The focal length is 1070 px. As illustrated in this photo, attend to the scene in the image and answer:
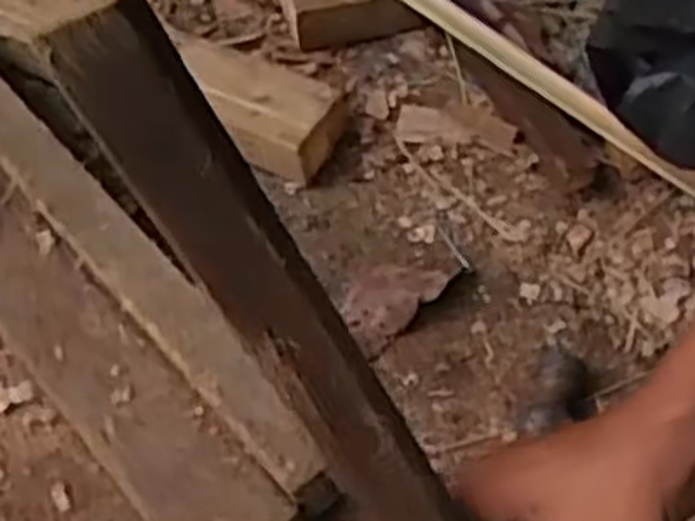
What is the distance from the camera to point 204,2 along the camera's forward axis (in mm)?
856

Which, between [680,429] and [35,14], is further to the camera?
[35,14]

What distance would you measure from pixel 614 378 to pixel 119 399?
0.290m

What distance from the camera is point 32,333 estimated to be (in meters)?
0.657

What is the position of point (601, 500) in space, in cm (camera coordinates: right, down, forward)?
(10.1, 9.6, 42.1)

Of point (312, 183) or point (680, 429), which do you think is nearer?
point (680, 429)

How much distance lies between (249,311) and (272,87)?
15.93 inches

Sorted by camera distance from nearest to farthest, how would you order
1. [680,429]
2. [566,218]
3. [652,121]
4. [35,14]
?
[680,429], [652,121], [566,218], [35,14]

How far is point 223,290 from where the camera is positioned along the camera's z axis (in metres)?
0.363

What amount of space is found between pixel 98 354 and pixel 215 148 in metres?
0.338

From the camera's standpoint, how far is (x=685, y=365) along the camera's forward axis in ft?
1.382

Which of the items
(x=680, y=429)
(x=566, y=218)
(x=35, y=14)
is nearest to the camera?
(x=680, y=429)

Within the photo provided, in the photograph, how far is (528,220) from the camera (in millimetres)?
719

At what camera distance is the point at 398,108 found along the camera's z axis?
784 mm

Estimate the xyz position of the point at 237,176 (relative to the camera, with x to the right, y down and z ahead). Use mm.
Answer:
(-33, -26, 342)

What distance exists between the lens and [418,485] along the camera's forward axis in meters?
0.406

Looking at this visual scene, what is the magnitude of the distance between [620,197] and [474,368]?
0.176 m

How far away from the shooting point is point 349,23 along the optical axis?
792mm

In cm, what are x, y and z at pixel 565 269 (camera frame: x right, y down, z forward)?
(14.4, 0.6, 70.1)

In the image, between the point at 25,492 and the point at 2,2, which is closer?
the point at 25,492

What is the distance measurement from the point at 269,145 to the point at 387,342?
0.159 metres

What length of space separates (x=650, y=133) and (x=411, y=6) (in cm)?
22.3

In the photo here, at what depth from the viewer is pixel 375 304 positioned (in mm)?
684
